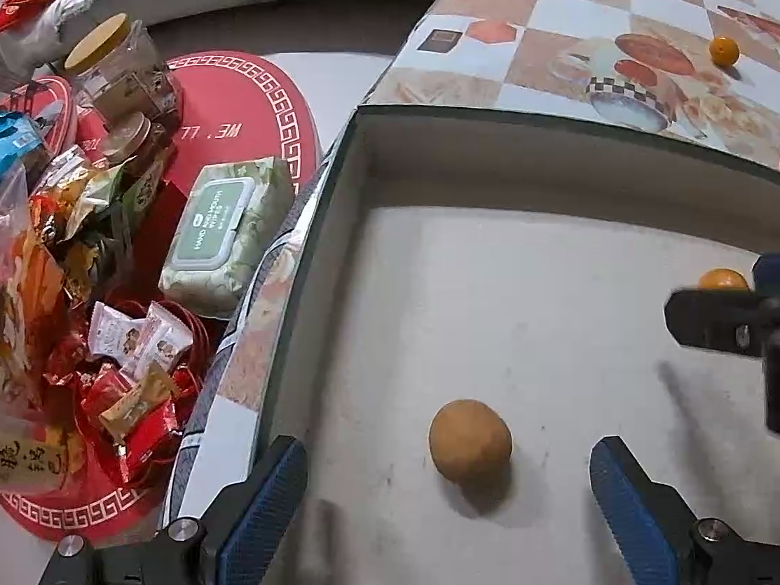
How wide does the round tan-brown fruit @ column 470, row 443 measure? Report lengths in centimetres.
2.4 centimetres

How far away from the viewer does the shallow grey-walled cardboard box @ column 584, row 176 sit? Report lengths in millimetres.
165 millimetres

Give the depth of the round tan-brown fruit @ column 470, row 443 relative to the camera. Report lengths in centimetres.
11.5 centimetres

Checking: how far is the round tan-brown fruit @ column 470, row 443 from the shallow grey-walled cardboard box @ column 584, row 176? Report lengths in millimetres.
117 millimetres

